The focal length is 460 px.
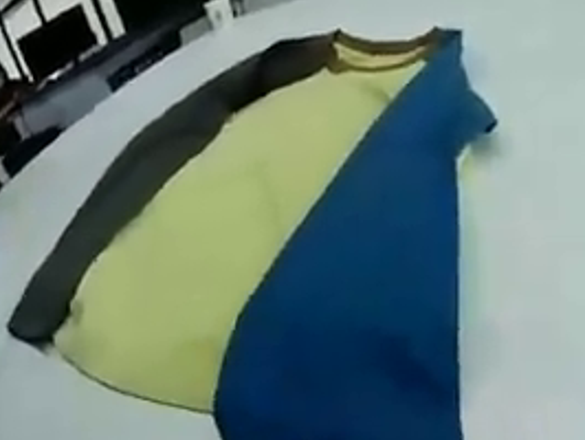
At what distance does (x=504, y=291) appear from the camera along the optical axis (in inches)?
8.95

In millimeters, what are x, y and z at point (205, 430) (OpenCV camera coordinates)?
(-50, 108, 226)

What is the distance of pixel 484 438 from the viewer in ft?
0.546

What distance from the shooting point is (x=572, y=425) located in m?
0.154

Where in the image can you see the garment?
(333, 269)

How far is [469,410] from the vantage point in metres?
0.181

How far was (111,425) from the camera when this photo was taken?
0.838ft

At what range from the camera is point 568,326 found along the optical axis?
0.194 m

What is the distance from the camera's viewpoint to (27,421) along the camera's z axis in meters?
0.286

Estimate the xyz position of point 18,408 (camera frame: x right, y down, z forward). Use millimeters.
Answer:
(-227, 139, 303)

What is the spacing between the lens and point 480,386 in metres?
0.188
